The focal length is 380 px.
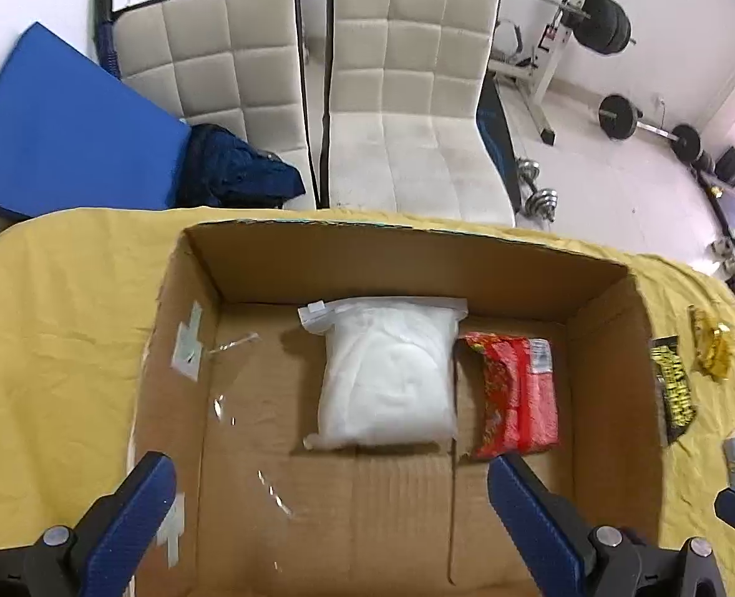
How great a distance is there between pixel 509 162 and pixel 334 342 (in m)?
1.33

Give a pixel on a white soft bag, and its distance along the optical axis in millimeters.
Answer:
[385,375], 254 millimeters

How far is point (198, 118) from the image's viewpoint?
0.72 meters

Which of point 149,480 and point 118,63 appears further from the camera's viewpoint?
point 118,63

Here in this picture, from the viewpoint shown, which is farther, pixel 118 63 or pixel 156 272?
pixel 118 63

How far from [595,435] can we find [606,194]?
1.74m

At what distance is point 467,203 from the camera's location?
813 millimetres

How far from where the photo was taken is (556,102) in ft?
6.16

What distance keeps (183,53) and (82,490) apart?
764 mm

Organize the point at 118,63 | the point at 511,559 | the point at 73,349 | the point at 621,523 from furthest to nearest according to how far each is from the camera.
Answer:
the point at 118,63 → the point at 73,349 → the point at 511,559 → the point at 621,523

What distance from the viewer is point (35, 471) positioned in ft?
0.72

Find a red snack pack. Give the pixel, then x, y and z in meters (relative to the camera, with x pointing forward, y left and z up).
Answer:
(514, 395), at (0.273, -0.114, -0.071)

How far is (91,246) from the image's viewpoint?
0.33 metres

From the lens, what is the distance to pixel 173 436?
0.700ft

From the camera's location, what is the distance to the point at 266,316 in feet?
1.02

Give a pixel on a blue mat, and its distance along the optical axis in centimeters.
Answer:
[58,129], 38.5 centimeters

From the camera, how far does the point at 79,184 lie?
1.456 feet

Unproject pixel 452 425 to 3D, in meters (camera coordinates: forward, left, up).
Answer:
(0.250, -0.060, -0.085)

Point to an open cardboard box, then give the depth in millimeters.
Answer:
(608, 393), 268 millimeters

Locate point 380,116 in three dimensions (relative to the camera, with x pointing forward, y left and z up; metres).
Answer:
(0.924, -0.044, 0.475)

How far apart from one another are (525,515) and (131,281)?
0.36 m
